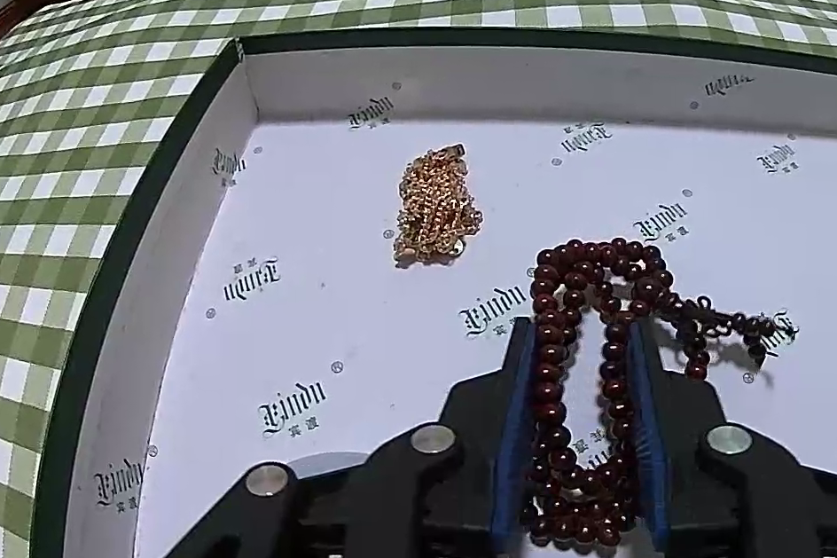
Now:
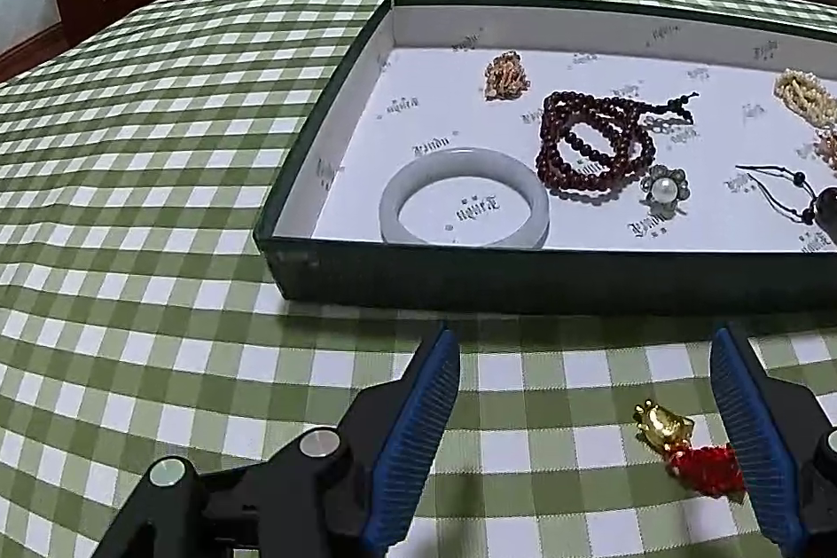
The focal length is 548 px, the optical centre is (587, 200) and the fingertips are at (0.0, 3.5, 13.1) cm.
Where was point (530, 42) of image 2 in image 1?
[490, 104]
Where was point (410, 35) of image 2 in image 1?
[278, 101]
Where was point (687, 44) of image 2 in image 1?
[758, 103]
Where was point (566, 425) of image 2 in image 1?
out of view
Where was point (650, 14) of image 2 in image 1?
[698, 55]
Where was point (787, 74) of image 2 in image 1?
out of view
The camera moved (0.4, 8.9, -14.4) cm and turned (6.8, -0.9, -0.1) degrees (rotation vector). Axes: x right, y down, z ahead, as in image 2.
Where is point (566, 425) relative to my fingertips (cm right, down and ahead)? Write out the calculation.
Same point in image 1: out of view, so can't triangulate
Depth ≈ 16.0 cm
Right of the camera ≈ -0.6 cm
Down from the camera ≈ 7.0 cm
From the fingertips = (right, down, depth) − fingertips = (-0.6, 7.0, 16.0) − (0.0, 3.5, 13.1) = (-0.6, 3.5, 2.9) cm
Would closing now pinch that exact spot? no
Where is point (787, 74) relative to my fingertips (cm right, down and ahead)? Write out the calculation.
Same point in image 1: out of view, so can't triangulate
Depth ≈ 32.5 cm
Right of the camera ≈ 12.8 cm
Down from the camera ≈ -8.0 cm
From the fingertips = (right, down, depth) − fingertips = (12.8, -8.0, 32.5) − (0.0, 3.5, 13.1) = (12.8, -11.5, 19.4) cm
Would closing now pinch that exact spot? no
